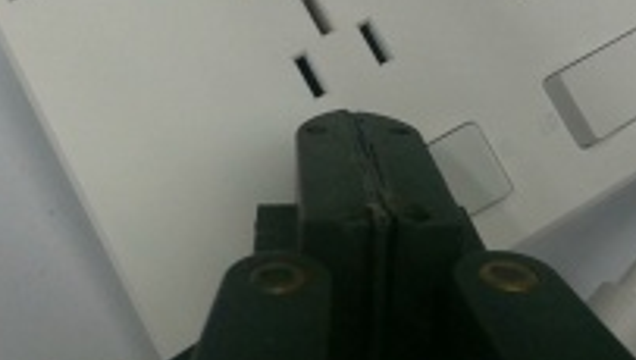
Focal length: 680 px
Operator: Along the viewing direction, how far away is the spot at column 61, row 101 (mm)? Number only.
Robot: 109
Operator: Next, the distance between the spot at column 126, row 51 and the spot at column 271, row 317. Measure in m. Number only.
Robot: 0.063
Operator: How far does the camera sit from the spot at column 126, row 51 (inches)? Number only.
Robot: 4.4
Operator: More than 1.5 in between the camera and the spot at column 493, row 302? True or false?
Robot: true
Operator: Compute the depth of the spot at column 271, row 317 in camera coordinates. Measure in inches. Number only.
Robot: 2.6
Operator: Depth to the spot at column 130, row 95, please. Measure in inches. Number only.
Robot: 4.3
